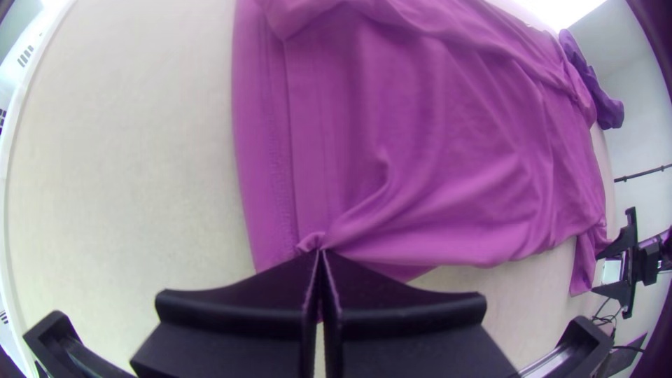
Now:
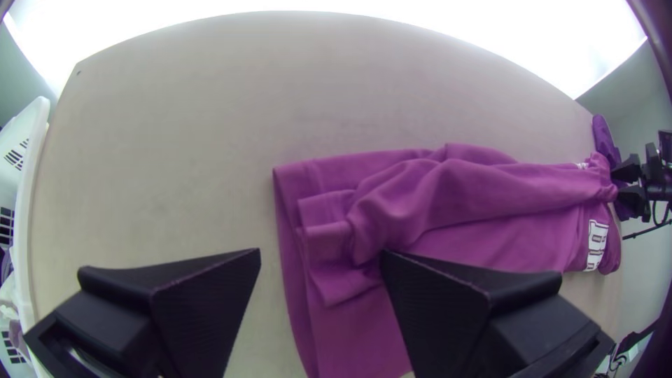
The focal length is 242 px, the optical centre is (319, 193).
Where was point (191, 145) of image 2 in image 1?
out of view
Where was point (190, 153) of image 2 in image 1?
out of view
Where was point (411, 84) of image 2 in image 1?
out of view
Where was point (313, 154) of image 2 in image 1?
out of view
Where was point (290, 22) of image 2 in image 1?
out of view
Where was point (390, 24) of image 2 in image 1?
out of view
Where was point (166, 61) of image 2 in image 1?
out of view
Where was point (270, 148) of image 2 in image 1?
out of view
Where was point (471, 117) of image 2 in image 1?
out of view
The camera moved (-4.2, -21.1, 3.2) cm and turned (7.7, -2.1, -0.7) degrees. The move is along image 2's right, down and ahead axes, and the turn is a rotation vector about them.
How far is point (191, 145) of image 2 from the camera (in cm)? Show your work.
Match in image 1: out of view, so can't triangulate
Depth by eye ~ 14.2 cm
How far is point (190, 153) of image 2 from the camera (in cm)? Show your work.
Match in image 1: out of view, so can't triangulate
Depth by eye ~ 14.1 cm
